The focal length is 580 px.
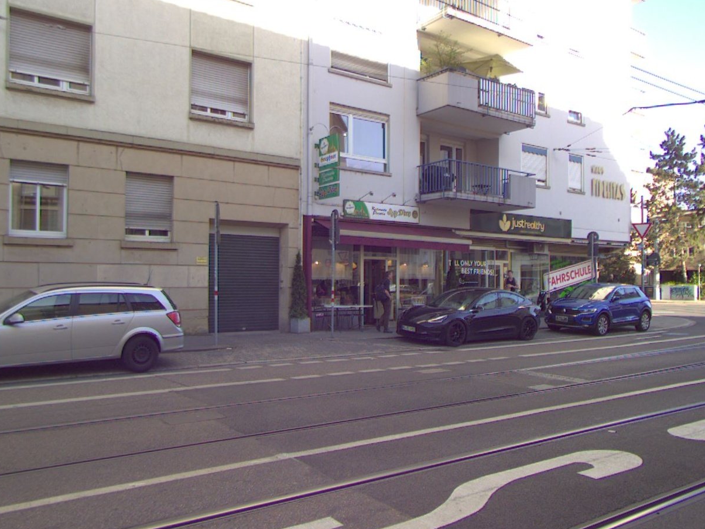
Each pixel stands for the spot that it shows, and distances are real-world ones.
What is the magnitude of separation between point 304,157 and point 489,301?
21.6 feet

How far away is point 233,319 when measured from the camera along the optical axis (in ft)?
51.6

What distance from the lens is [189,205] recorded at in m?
14.7

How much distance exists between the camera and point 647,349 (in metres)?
12.5

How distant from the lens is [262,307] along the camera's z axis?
53.4ft

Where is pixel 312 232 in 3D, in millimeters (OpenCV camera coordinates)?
(-1204, -911, 17391)

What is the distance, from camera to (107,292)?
995 centimetres

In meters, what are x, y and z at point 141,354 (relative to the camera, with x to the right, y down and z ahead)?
(-3.80, 1.56, 10.18)

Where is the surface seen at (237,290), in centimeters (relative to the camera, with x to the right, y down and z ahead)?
(-320, 69, 1586)

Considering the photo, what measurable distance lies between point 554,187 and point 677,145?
145 ft

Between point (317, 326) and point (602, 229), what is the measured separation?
15365mm

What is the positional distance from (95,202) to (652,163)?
61.5 m

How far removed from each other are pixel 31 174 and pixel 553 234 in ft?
62.1

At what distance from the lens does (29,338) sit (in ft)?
29.6

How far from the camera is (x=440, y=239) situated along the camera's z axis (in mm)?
18848

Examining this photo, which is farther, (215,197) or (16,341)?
(215,197)

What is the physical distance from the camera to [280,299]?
16415mm

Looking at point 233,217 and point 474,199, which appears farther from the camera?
point 474,199

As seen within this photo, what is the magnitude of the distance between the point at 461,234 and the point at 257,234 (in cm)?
873

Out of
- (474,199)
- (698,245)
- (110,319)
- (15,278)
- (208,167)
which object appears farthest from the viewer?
(698,245)

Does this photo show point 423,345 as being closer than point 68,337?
No

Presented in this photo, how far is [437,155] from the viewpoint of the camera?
21529mm

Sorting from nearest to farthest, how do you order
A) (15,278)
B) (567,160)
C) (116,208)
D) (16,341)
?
(16,341) < (15,278) < (116,208) < (567,160)
